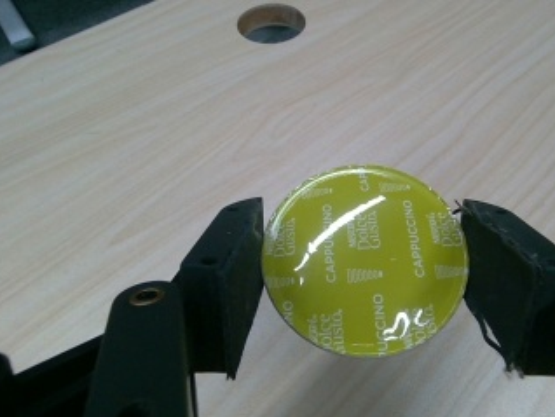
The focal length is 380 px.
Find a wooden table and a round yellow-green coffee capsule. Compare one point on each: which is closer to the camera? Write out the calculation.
Wooden table: pixel (117, 149), depth ≈ 21.2 cm
Round yellow-green coffee capsule: pixel (365, 259), depth ≈ 8.2 cm
Comparison: 8.2 < 21.2
Answer: round yellow-green coffee capsule
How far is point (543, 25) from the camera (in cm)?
28.1
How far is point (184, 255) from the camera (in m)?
0.18
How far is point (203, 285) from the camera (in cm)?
6.9
